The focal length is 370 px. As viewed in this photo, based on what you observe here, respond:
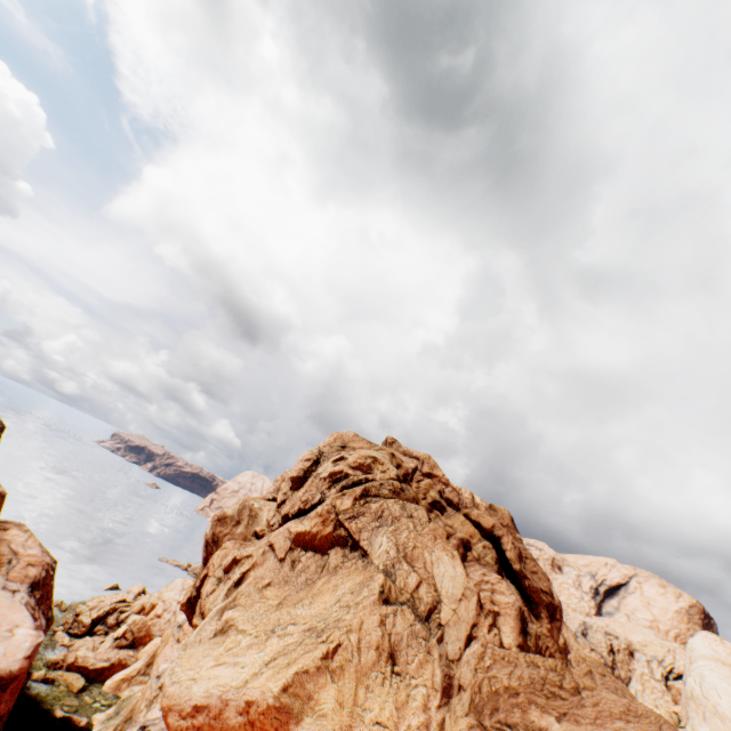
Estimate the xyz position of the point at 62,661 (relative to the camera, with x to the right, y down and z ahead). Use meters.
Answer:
(-34.98, 34.19, 42.16)

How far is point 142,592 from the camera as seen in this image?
59.0 m

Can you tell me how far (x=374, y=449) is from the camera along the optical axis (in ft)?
131

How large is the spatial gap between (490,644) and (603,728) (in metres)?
9.40

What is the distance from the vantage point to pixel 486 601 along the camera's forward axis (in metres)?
30.2

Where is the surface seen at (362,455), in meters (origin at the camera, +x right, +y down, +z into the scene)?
(-0.28, 8.88, 36.19)

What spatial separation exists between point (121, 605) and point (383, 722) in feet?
169

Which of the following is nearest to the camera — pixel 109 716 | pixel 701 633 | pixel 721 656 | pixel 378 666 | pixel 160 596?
pixel 378 666

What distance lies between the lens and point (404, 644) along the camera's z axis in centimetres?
2472

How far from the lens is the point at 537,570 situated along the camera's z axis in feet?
135

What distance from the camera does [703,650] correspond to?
1165 inches

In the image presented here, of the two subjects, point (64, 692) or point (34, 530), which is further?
point (34, 530)

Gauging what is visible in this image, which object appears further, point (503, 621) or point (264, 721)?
point (503, 621)

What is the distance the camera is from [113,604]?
53406 millimetres

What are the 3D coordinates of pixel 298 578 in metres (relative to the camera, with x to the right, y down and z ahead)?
(-5.22, 16.66, 28.58)

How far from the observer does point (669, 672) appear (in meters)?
79.6

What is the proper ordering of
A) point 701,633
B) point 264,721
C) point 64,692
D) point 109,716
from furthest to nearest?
point 64,692 → point 109,716 → point 701,633 → point 264,721

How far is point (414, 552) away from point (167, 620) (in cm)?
4547

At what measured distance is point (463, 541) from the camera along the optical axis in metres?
34.7

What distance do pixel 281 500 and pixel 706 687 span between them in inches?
1351

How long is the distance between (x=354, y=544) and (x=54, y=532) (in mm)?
85641

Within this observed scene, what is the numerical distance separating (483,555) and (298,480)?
19374mm

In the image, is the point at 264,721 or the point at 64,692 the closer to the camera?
the point at 264,721
